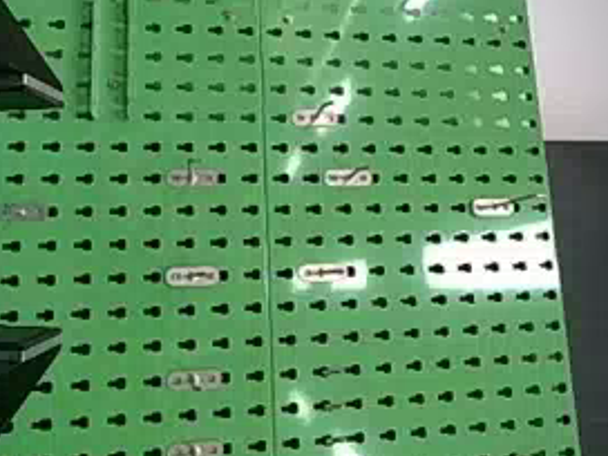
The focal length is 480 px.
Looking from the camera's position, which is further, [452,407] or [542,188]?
[542,188]

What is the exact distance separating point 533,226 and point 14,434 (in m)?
0.949

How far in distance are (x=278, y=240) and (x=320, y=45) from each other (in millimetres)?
371

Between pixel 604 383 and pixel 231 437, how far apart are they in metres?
0.732

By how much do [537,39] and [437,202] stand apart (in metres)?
0.534

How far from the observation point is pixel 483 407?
86.5cm

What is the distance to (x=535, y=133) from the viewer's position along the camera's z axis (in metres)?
0.961

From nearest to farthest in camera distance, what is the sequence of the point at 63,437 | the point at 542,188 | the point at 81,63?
the point at 63,437 → the point at 81,63 → the point at 542,188

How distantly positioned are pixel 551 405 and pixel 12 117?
1.052m

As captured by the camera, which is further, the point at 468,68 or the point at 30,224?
the point at 468,68

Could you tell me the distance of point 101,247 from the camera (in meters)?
0.762

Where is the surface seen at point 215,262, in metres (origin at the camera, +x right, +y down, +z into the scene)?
(-0.148, 0.057, 0.798)

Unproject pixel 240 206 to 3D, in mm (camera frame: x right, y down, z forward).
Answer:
(-110, -37, 819)

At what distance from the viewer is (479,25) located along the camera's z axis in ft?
3.173

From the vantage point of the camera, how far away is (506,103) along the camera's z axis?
955 millimetres

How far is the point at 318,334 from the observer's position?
82.0 cm

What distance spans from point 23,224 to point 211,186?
30.8 centimetres

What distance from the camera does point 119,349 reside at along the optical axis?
30.10 inches

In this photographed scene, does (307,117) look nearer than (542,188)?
Yes

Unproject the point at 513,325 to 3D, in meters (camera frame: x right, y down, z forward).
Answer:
(0.372, 0.173, 0.896)

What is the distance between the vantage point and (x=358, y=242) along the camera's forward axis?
2.803 feet

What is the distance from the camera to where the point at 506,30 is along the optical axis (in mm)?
979

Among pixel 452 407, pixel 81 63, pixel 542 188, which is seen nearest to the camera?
pixel 81 63
